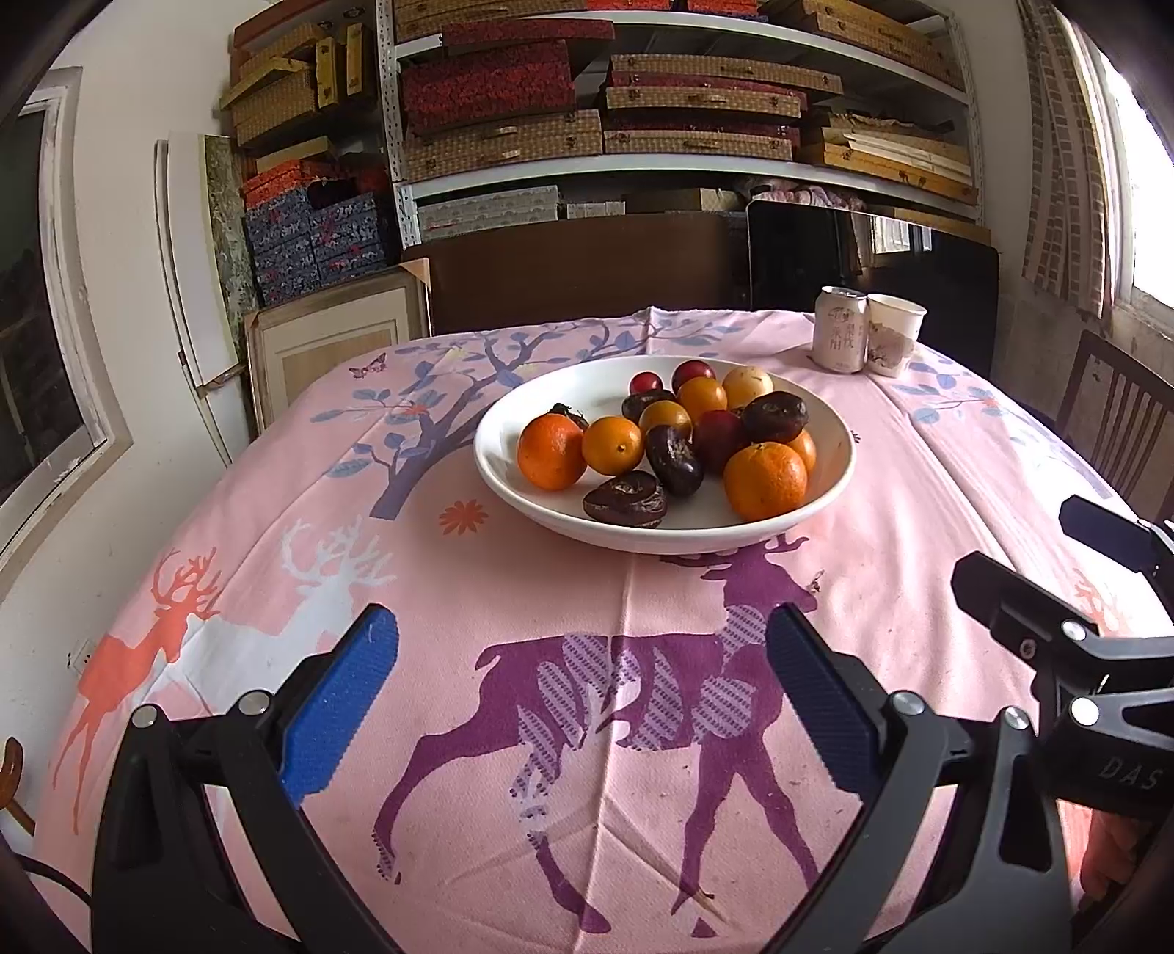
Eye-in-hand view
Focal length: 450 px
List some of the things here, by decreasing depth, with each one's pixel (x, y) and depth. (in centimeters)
1. black television: [795, 250], 97.0 cm
2. paper cup: [894, 323], 38.0 cm
3. dark purple fruit: [633, 406], 33.7 cm
4. orange fruit: [742, 384], 33.7 cm
5. orange fruit: [698, 395], 32.2 cm
6. orange fruit: [671, 413], 29.1 cm
7. orange fruit: [549, 456], 26.3 cm
8. orange fruit: [804, 445], 25.2 cm
9. orange fruit: [612, 445], 25.1 cm
10. white bowl: [704, 522], 24.7 cm
11. dark purple fruit: [671, 457], 24.5 cm
12. dark purple fruit: [780, 417], 23.9 cm
13. dark purple fruit: [636, 498], 23.3 cm
14. orange fruit: [764, 481], 21.8 cm

